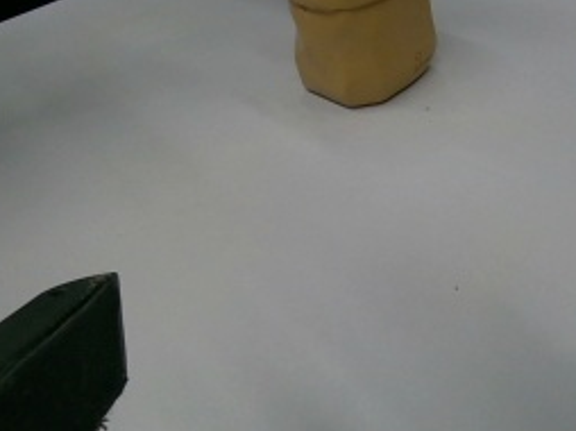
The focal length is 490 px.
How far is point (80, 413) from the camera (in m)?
0.075
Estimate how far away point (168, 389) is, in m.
0.186
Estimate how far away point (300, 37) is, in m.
0.279
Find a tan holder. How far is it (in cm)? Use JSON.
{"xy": [361, 37], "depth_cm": 25.7}
